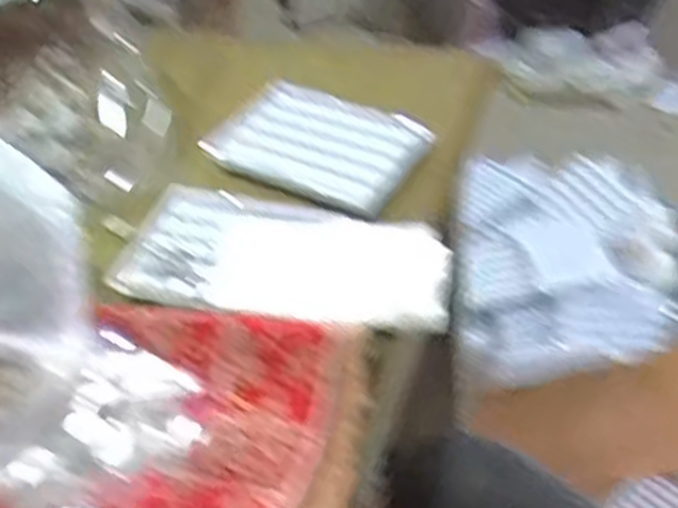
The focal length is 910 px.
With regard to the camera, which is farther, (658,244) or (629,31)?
(629,31)

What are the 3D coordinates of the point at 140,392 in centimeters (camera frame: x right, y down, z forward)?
(-10.6, 7.4, 48.2)

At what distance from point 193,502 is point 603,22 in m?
1.64

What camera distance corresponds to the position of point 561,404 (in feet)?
3.66

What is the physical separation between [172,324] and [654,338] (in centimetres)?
64.9

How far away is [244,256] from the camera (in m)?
0.56

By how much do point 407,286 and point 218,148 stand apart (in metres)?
0.19

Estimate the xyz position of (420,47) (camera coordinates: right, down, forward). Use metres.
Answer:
(0.187, -0.476, 2.089)

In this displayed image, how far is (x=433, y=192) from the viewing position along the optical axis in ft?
2.11

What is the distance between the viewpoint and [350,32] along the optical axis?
210.8 centimetres

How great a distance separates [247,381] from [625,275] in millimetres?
660

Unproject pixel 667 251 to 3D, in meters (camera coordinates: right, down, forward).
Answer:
(0.380, -0.003, 1.057)

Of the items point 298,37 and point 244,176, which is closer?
point 244,176

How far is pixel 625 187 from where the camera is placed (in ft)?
3.52

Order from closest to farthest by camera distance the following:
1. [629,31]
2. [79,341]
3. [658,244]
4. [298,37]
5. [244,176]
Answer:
[79,341]
[244,176]
[658,244]
[629,31]
[298,37]

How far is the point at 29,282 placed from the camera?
481mm

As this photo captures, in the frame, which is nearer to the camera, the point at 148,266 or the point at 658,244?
the point at 148,266

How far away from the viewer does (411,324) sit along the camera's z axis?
517mm

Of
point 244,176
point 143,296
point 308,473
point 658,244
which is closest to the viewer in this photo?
point 308,473

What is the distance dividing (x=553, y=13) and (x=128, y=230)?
1.49m

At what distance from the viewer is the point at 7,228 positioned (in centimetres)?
47.4

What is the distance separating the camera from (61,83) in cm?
68.2

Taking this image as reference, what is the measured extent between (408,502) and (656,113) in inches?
53.99
